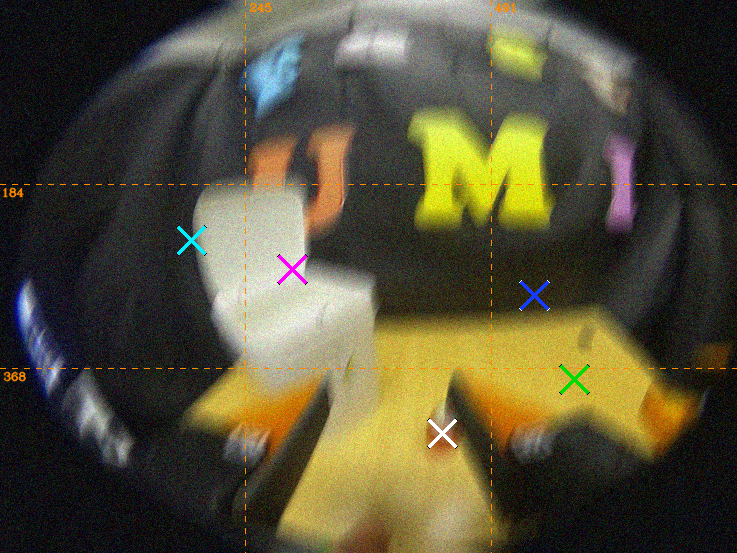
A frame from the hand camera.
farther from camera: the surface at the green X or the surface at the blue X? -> the surface at the blue X
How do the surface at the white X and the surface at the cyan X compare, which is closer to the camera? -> the surface at the white X
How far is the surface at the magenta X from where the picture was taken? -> approx. 427 mm
